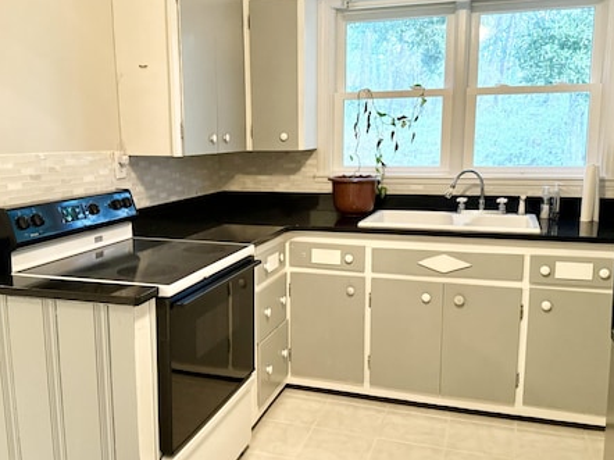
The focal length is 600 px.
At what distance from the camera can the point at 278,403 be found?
302 centimetres

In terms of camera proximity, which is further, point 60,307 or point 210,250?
point 210,250

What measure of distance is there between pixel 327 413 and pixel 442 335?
2.23 ft

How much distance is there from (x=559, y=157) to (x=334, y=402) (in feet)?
5.89

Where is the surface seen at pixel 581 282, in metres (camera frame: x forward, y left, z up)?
(2.68, -1.21, -0.23)

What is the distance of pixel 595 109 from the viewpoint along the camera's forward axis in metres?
3.23

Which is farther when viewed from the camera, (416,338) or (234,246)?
(416,338)

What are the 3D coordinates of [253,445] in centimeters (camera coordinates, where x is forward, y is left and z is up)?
(261, 24, -95)

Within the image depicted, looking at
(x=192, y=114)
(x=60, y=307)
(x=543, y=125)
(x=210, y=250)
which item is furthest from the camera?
(x=543, y=125)

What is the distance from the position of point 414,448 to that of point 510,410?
562 mm

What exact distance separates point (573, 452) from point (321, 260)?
55.2 inches

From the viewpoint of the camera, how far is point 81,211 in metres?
2.25

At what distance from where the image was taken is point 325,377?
10.2 ft

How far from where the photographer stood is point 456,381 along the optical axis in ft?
9.52

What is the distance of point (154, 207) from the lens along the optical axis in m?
3.01

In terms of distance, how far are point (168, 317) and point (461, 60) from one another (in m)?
2.39

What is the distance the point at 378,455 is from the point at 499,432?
62 cm

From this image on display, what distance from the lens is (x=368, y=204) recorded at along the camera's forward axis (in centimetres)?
336

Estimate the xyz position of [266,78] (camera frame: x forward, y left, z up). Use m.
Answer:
(3.32, 0.23, 0.84)

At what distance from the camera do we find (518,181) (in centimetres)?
335

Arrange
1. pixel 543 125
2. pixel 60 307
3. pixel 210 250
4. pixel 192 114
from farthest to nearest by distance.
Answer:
pixel 543 125 → pixel 192 114 → pixel 210 250 → pixel 60 307

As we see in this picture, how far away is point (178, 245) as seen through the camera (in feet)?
8.01

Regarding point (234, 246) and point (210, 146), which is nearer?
point (234, 246)
